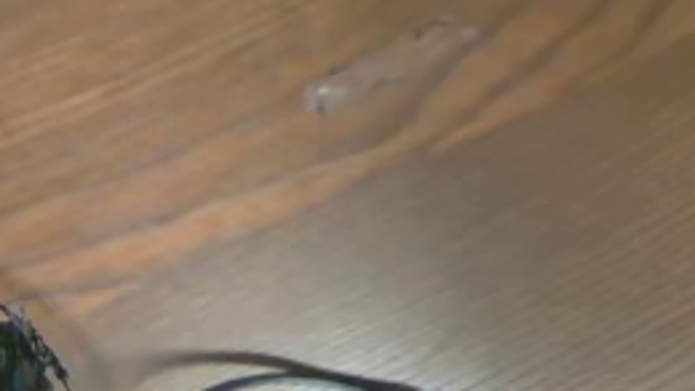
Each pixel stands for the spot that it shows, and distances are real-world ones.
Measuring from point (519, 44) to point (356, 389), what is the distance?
0.172 m

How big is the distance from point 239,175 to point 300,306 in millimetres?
65

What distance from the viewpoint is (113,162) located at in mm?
402

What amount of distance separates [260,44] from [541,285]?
16.8 centimetres

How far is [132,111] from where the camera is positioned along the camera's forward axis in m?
0.400

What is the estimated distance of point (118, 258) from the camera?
405mm

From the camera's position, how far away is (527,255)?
1.303ft

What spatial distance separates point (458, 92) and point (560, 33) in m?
0.055

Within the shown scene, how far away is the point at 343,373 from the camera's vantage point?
15.93 inches

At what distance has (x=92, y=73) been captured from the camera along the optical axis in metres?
0.399

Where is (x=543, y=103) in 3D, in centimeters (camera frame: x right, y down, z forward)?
(9.1, -4.2, 39.1)

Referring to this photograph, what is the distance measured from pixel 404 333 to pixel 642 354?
0.110 meters

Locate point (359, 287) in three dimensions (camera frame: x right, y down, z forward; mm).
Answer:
(7, 40, 401)

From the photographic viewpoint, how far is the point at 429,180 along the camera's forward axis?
0.396 metres

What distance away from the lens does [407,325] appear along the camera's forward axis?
0.402 metres

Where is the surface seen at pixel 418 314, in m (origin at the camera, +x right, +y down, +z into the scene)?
(0.033, 0.053, 0.401)

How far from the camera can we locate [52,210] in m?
0.404
